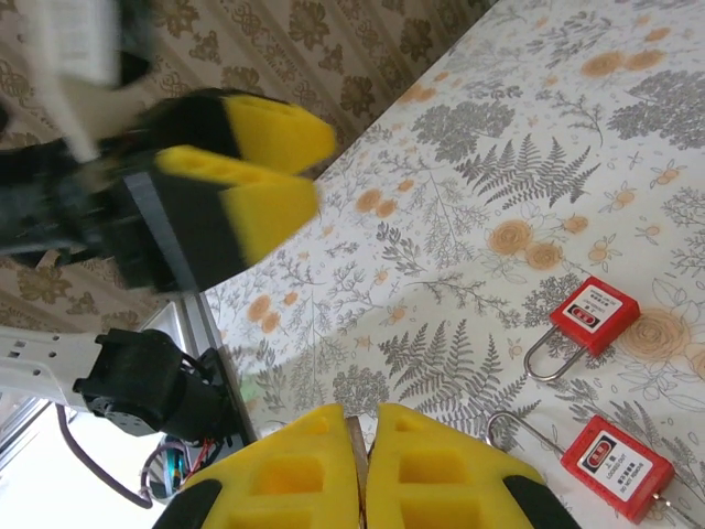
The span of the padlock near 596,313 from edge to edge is 4.2 centimetres.
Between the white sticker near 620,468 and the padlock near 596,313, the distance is 10.2 centimetres.
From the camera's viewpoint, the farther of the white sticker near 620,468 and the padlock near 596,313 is the padlock.
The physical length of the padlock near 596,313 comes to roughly 8.7 centimetres.
